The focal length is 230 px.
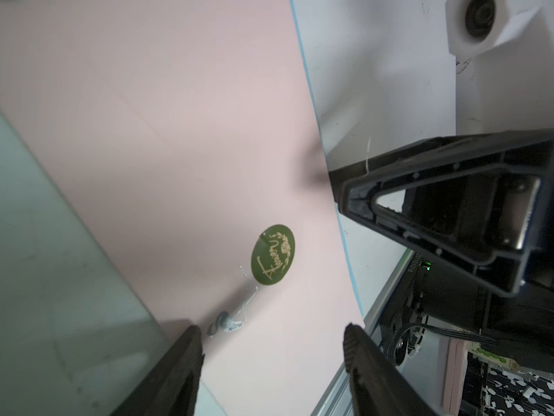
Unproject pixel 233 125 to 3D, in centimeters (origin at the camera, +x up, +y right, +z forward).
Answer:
(3.2, -1.8, 9.8)

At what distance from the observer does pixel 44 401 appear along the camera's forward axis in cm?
6.8

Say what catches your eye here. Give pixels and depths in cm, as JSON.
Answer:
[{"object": "green seal sticker", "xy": [273, 254], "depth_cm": 12.4}, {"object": "pink envelope", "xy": [166, 144], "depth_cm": 8.2}]

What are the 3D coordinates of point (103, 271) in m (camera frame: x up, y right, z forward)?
(-0.019, -0.054, 0.074)

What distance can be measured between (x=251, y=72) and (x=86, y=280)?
9.4 cm

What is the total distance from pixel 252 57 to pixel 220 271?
8.8 cm

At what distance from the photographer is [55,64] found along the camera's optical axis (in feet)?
0.201

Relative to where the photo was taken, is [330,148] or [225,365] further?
[330,148]

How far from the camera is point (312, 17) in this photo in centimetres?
12.4

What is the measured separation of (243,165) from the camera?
0.341ft

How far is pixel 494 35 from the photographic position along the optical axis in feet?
0.339

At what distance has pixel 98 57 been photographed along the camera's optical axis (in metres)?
0.067

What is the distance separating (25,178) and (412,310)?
32.4 cm

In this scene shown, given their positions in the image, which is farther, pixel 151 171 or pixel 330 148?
pixel 330 148

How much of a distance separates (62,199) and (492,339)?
33.6 centimetres

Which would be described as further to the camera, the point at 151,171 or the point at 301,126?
the point at 301,126

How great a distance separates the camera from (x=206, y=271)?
0.322 ft

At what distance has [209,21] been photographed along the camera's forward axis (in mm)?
87
